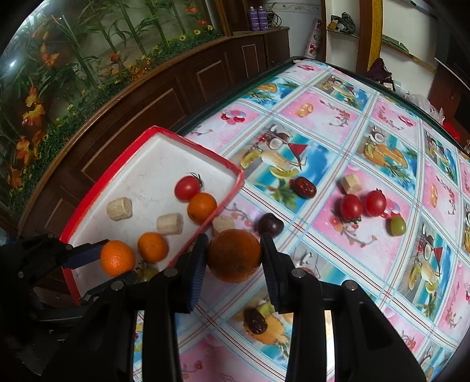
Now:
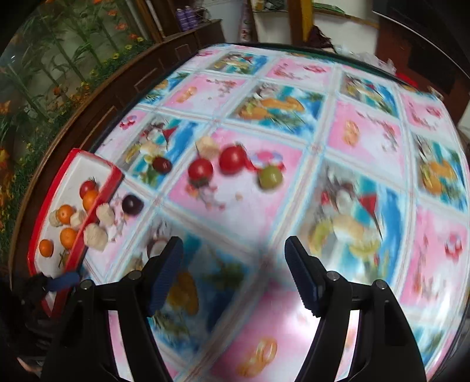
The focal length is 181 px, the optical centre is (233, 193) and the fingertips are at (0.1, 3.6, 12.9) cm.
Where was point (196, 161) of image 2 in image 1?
[348, 197]
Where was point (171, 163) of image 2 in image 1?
[315, 189]
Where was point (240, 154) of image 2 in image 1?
[382, 201]
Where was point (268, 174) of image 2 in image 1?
[398, 224]
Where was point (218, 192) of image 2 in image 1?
[358, 230]
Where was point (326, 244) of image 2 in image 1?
[417, 281]
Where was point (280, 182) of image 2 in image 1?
[404, 232]
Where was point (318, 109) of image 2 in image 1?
[416, 167]
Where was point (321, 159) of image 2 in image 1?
[420, 215]
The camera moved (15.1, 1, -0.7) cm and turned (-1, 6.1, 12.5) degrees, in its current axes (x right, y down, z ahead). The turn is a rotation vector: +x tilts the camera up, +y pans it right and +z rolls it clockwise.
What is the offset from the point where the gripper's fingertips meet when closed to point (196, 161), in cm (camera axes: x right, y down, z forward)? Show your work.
Same point in image 1: (348, 197)
Lens distortion: too large to triangulate
Depth ≈ 18.6 cm
Right of the camera = (x - centre x) * depth / focal length = (196 - 233) * 18.6 / 181 = -3.8 cm
Down from the camera = (y - centre y) * depth / focal length = (161 - 193) * 18.6 / 181 = -3.3 cm
Offset = (right, down, depth) - fingertips = (-3.8, -3.3, 18.6) - (0.1, 3.6, 12.9) = (-3.9, -6.9, 5.7) cm
Between the fingers? no
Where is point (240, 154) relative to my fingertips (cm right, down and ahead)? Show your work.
Same point in image 1: (382, 201)
Lens distortion: too large to triangulate
Depth ≈ 18.1 cm
Right of the camera = (x - centre x) * depth / focal length = (240 - 233) * 18.1 / 181 = 0.7 cm
Down from the camera = (y - centre y) * depth / focal length = (154 - 193) * 18.1 / 181 = -3.9 cm
Offset = (right, down, depth) - fingertips = (0.7, -3.9, 18.1) - (0.1, 3.6, 12.9) = (0.6, -7.5, 5.2) cm
Between the fingers? no
